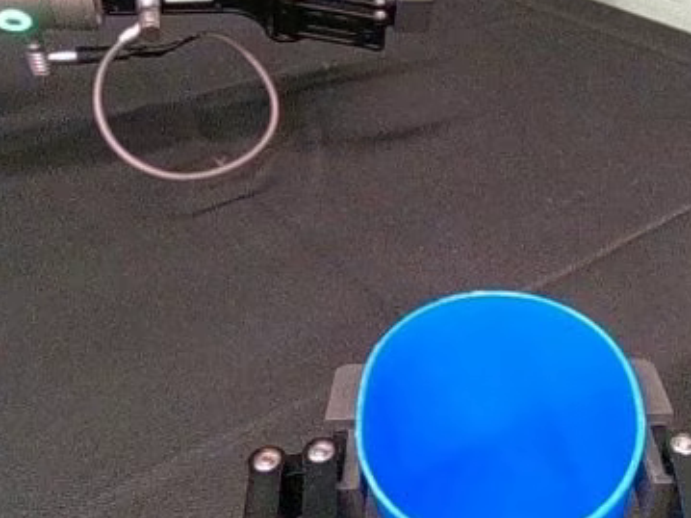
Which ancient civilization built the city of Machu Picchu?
The Inca civilization built Machu Picchu.

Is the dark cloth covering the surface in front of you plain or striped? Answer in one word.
Plain

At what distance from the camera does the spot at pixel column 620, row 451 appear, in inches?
6.5

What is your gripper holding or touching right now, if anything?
The gripper is holding a blue cup between its fingers.

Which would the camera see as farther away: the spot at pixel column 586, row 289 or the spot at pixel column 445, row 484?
spot at pixel column 586, row 289

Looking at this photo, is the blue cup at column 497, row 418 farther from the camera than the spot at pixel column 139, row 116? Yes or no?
no

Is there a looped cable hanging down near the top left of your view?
Yes, a thin cable hangs in a loop near the top left.

